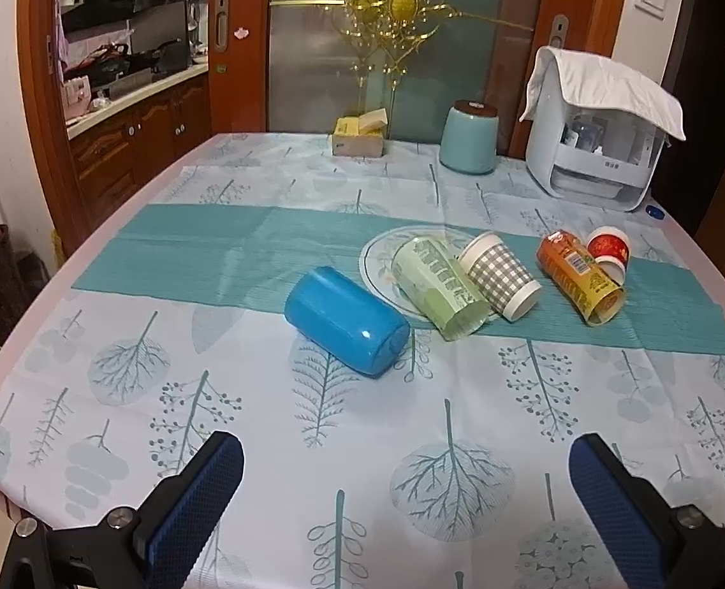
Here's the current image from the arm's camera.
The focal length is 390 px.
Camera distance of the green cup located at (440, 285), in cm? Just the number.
46.9

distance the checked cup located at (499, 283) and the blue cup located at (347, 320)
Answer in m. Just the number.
0.215

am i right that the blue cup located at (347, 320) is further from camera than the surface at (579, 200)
No

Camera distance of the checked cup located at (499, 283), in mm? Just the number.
494

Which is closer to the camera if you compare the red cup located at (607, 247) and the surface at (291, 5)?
red cup located at (607, 247)

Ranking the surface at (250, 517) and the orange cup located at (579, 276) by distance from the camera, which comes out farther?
orange cup located at (579, 276)

